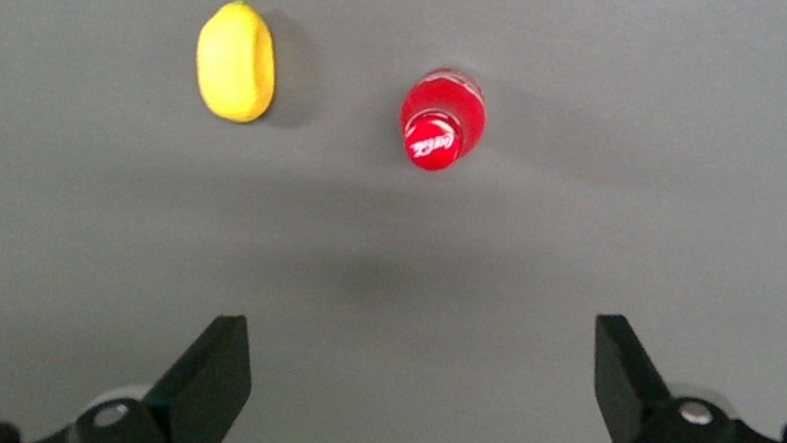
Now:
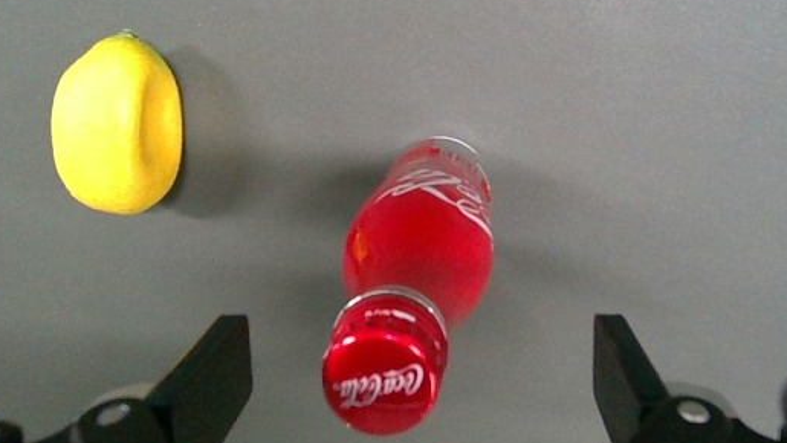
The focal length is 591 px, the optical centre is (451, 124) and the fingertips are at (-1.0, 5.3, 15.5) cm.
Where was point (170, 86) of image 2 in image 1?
[267, 36]
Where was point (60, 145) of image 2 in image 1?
[203, 73]
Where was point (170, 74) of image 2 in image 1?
[266, 28]
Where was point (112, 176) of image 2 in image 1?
[238, 92]
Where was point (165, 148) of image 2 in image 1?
[266, 77]
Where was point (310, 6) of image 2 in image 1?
out of view
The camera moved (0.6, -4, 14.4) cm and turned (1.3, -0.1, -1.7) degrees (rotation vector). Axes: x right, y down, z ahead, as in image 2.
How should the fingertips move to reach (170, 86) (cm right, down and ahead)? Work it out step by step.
Same point in image 1: (267, 36)
Lens distortion: small
Without the rotation = (267, 36) rotated by (-1.3, 0.1, 1.7) degrees = (271, 44)
Parallax in x = 271 - 170 = 101 px
Pixels from centre = 271 - 451 = -180 px
Depth = (focal length * move right - pixels from centre * move ahead) / parallax = (591 * 0.6 - (-180) * 14.4) / 101 = (354.6 - (-2592)) / 101 = 2946.6 / 101 = 29.2 cm
Right of the camera ~ -14.0 cm
Down from the camera ~ -1.9 cm
Offset = (right, down, depth) - fingertips = (-14.0, -1.9, 29.2) - (-1.0, 5.3, 15.5) = (-13.0, -7.2, 13.7) cm
Between the fingers? no
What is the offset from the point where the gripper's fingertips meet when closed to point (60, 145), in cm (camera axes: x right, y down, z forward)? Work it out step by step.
Same point in image 1: (203, 73)
Lens distortion: small
Without the rotation = (203, 73) rotated by (-1.3, 0.1, 1.7) degrees = (206, 79)
Parallax in x = 206 - 60 = 146 px
Pixels from centre = 206 - 451 = -245 px
Depth = (focal length * move right - pixels from centre * move ahead) / parallax = (591 * 0.6 - (-245) * 14.4) / 146 = (354.6 - (-3528)) / 146 = 3882.6 / 146 = 26.6 cm
Right of the camera ~ -17.8 cm
Down from the camera ~ 1.0 cm
Offset = (right, down, depth) - fingertips = (-17.8, 1.0, 26.6) - (-1.0, 5.3, 15.5) = (-16.8, -4.3, 11.1) cm
Between the fingers? no
